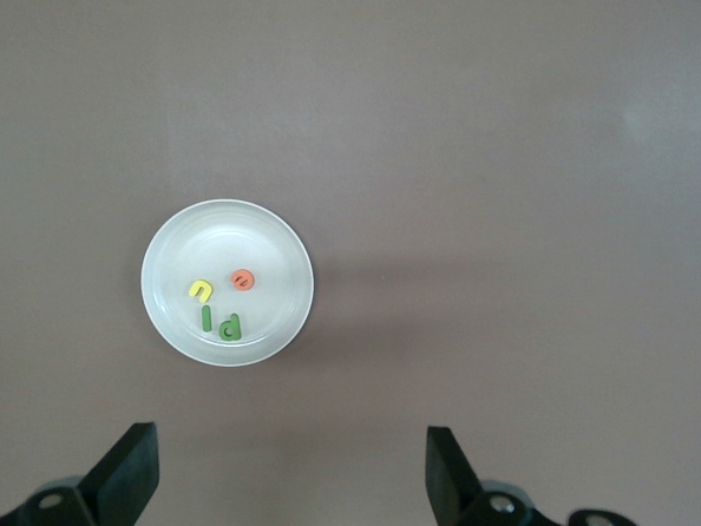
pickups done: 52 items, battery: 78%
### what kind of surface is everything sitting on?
a plain, smooth greyish surface

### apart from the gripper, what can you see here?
there's a pale round plate with a yellow letter, an orange letter and two green letters on it.

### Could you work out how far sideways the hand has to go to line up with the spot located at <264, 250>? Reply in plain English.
Looks like 0.059 meters to the left.

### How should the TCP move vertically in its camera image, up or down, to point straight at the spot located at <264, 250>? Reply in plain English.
Up in the wrist-cam view.

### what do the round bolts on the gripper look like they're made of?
they look like they're made of metal.

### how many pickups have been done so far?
52 items have been picked up so far.

